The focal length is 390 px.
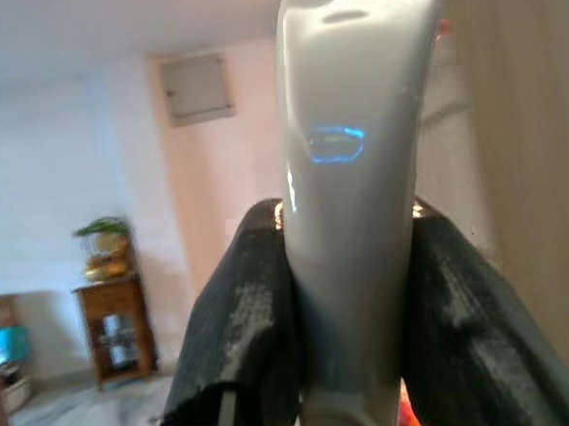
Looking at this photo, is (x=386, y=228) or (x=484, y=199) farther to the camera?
(x=484, y=199)

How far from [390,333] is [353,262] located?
14 mm

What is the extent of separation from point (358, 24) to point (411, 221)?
1.25 inches

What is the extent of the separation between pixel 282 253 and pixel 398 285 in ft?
0.065

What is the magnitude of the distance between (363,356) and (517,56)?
95.0 centimetres

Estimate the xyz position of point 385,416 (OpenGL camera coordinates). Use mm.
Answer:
(17, -35, -66)

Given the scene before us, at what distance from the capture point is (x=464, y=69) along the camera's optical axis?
2.696 feet

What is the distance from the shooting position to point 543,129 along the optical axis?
0.783 metres

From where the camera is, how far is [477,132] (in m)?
0.851

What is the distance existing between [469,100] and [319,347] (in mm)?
926

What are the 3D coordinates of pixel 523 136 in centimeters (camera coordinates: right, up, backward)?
(48.4, 15.6, -78.4)

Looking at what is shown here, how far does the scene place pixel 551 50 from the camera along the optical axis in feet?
2.651

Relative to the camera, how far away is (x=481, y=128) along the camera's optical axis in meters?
0.800

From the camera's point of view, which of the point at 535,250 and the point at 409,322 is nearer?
the point at 409,322

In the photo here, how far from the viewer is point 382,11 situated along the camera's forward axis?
60 mm

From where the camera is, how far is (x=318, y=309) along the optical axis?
0.064 m

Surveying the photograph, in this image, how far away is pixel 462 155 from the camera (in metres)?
0.924

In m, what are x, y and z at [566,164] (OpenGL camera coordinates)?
(0.570, 0.097, -0.781)

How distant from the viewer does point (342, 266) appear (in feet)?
0.199

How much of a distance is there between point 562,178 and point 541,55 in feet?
0.856

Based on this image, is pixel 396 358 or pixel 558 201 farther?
pixel 558 201
